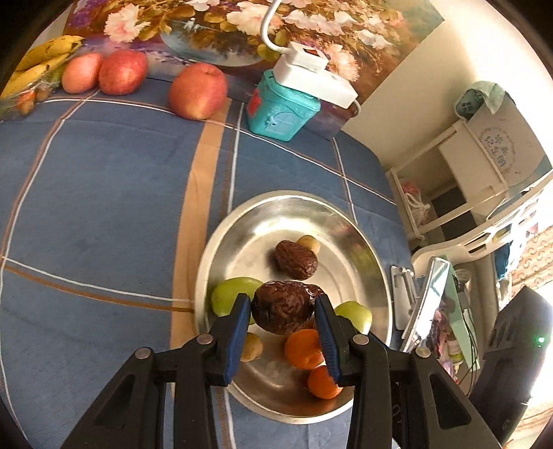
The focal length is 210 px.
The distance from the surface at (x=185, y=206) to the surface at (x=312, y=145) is 0.25 m.
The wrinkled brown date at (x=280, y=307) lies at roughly 0.11 m from the camera.
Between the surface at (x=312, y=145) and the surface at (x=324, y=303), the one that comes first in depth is the surface at (x=324, y=303).
